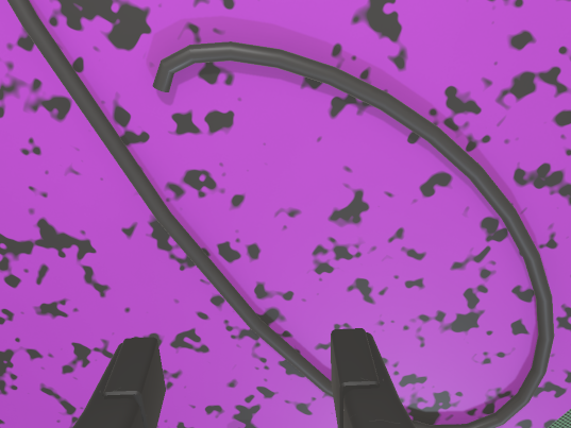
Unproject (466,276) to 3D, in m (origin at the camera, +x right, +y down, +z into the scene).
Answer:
(0.070, 0.025, 0.218)

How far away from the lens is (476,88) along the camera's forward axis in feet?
0.616

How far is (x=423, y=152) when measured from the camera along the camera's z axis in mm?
197

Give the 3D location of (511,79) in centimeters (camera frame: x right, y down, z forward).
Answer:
(7.4, -4.4, 18.7)

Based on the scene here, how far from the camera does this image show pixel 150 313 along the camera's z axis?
225 mm

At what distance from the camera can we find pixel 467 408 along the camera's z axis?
0.808ft

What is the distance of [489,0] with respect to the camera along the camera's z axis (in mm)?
177

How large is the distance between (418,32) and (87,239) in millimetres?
139

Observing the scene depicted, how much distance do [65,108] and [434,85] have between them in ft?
0.408

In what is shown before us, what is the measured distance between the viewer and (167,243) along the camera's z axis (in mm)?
212

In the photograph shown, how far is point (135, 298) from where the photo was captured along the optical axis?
22.2cm

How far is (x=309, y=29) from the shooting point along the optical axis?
0.180 metres

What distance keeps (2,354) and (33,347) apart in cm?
1.5

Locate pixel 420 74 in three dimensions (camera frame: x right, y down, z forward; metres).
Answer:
(0.044, -0.045, 0.186)

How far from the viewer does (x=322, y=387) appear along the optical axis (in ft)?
0.767
